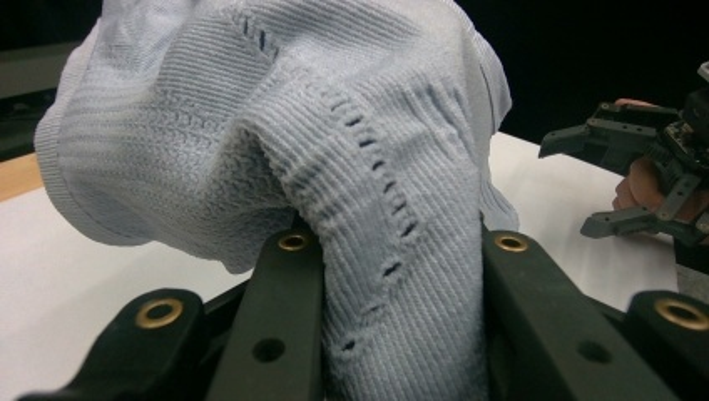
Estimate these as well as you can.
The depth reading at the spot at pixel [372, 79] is 74 mm.
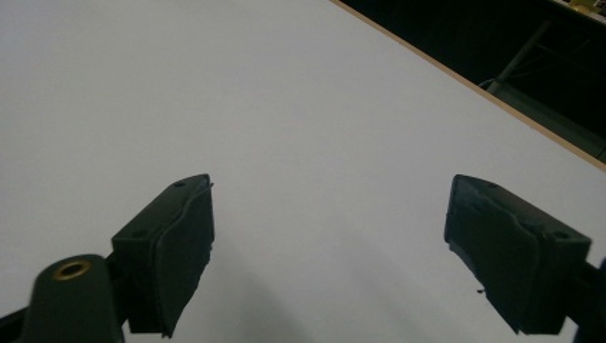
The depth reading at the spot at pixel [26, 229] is 124 mm.
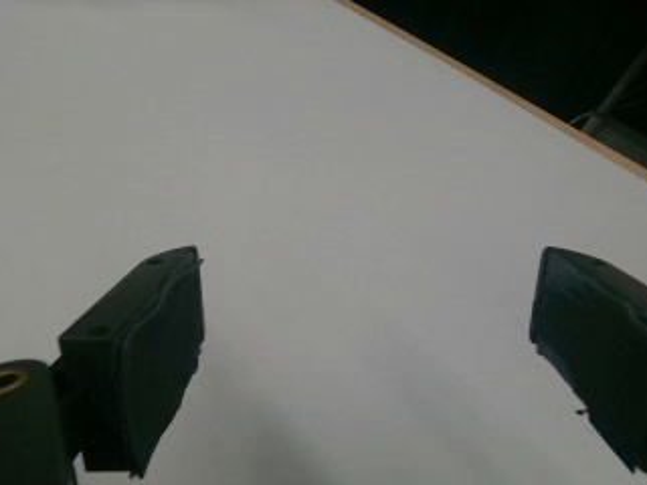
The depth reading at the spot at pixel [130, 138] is 220 mm.
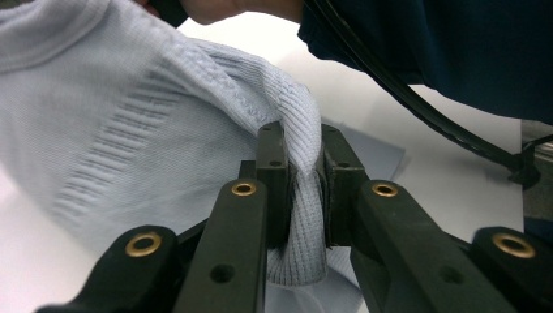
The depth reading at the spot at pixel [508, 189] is 213 mm.
